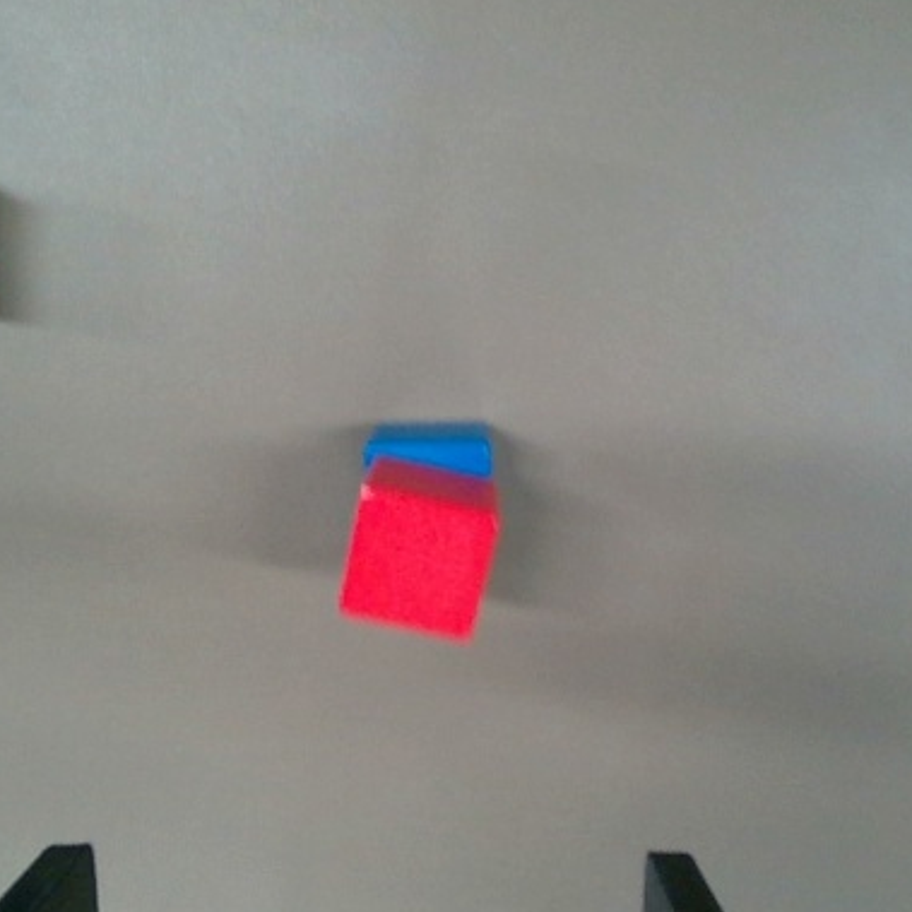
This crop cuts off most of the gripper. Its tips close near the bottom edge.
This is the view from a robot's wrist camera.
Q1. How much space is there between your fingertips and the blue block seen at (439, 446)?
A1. 8.8 in

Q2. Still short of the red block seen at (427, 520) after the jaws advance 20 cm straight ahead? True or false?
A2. false

